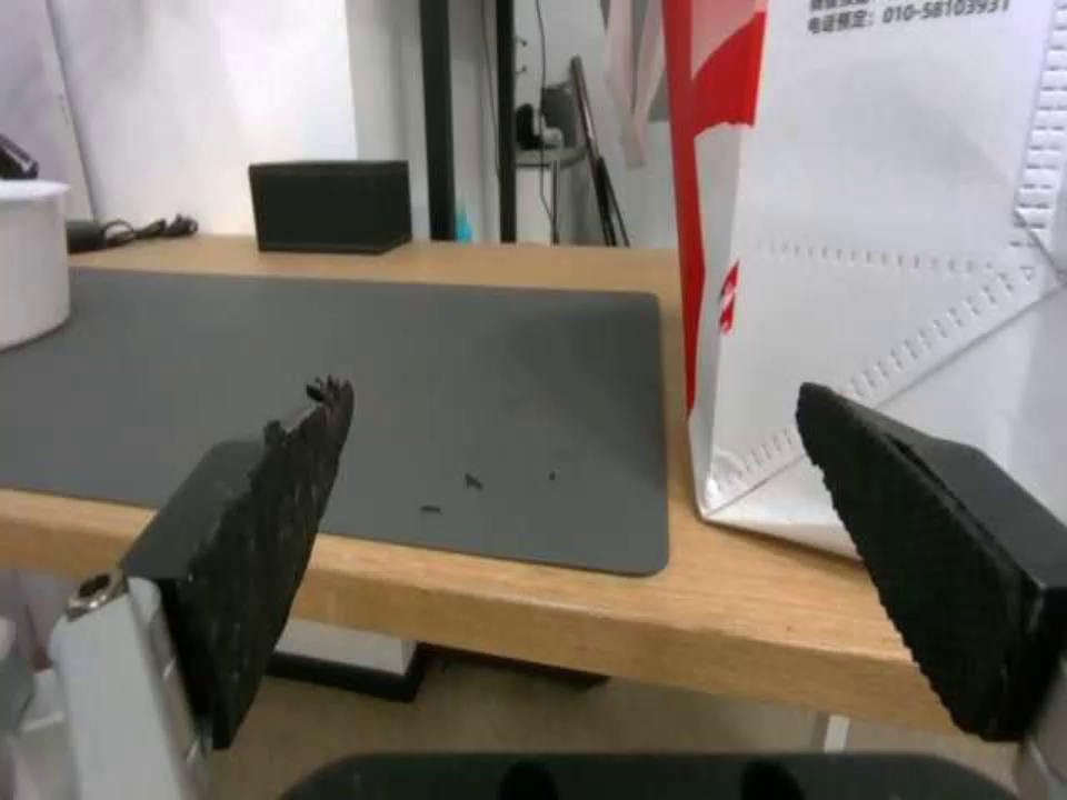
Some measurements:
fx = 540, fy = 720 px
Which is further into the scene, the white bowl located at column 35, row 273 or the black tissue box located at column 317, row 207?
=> the black tissue box
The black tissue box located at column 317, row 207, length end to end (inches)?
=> 8.9 in
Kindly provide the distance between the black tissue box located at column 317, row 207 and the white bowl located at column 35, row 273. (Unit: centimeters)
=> 37.2 cm
